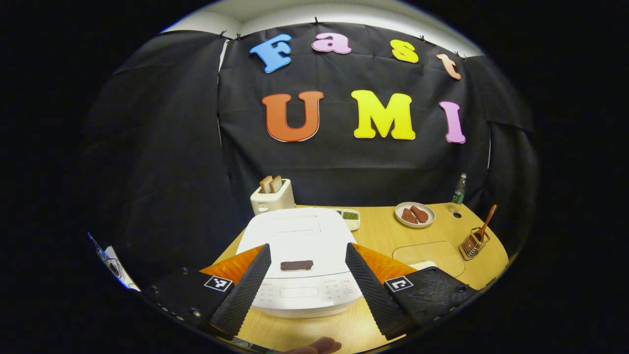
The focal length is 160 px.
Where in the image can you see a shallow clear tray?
[432,249]

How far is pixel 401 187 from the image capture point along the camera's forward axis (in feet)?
2.501

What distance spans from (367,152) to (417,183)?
36.0cm

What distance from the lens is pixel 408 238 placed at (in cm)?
45.7

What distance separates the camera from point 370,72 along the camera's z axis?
58.2cm

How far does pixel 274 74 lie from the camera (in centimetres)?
63.1

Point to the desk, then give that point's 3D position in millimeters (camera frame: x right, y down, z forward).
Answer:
(383, 236), at (251, 229, 495)

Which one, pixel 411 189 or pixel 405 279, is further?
pixel 411 189

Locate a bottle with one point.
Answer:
(458, 189)

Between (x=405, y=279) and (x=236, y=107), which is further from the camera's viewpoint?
(x=236, y=107)

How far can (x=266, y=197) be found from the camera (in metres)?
0.520

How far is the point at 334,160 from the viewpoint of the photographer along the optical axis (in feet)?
2.508

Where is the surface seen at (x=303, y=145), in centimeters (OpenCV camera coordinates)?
(-5.2, -19.6, 75.1)

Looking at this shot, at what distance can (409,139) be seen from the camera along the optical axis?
682mm

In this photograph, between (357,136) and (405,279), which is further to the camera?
(357,136)

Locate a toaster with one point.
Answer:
(272, 196)

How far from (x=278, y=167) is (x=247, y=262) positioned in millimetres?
711

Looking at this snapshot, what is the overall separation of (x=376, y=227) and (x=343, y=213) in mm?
164

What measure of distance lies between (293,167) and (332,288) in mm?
679

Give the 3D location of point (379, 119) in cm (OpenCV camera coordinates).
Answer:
(32.3, -34.2, 67.1)

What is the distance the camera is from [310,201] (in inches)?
32.81

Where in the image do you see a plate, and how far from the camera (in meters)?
(414, 215), 0.580 meters
